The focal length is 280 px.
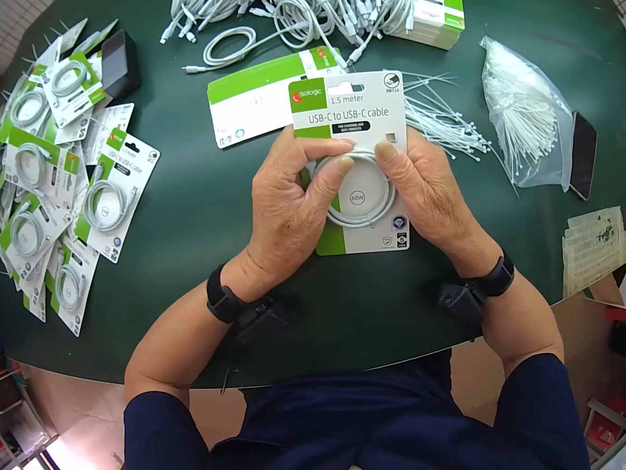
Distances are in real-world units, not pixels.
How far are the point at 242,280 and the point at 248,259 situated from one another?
0.84 inches

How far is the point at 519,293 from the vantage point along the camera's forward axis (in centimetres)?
25.3

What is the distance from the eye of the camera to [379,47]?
1.121 ft

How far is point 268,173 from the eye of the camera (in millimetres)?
224

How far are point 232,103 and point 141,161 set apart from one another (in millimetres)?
158

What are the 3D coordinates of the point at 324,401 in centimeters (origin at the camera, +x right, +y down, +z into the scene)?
(0.8, 18.6, 27.5)

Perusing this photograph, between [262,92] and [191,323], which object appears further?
[262,92]

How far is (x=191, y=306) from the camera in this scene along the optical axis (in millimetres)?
272

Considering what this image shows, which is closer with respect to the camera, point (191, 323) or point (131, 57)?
point (191, 323)

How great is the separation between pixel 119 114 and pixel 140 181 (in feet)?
0.413

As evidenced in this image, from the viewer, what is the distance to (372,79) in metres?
0.211

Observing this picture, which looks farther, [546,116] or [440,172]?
[546,116]

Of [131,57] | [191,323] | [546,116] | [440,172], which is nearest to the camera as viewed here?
[440,172]

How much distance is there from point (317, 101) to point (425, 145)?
0.337 feet

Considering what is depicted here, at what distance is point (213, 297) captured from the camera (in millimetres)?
263

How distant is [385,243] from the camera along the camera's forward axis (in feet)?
0.936

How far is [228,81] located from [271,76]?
63 millimetres

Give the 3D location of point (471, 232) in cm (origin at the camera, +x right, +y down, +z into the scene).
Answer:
(14.9, -0.2, 23.4)

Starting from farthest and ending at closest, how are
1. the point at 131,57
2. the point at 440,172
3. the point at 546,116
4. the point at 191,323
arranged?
1. the point at 131,57
2. the point at 546,116
3. the point at 191,323
4. the point at 440,172

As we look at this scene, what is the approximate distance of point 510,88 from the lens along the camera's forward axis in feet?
0.979

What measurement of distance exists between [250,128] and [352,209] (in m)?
0.176

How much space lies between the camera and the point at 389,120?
22.6 centimetres

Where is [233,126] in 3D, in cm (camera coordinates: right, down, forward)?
(-10.7, -13.9, 33.6)
